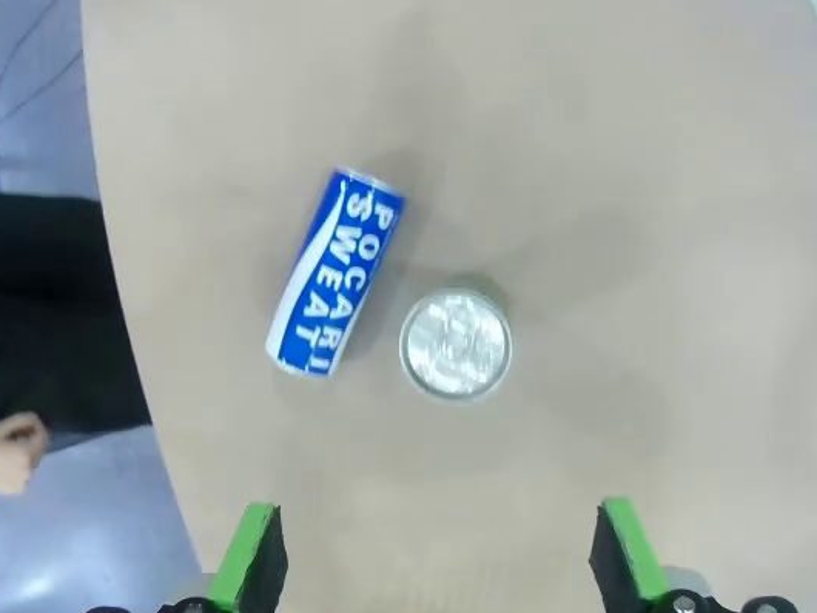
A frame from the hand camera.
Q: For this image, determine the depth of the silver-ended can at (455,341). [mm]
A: 255
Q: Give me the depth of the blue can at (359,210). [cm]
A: 33.1
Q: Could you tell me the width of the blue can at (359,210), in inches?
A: 1.9
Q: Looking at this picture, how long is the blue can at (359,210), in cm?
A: 13.3
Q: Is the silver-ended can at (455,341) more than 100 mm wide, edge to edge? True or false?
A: False
